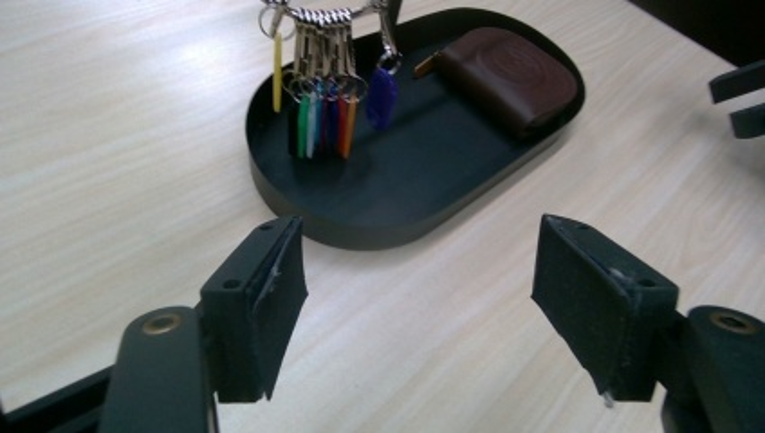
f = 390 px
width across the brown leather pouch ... 102 millimeters
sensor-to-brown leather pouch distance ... 318 millimeters
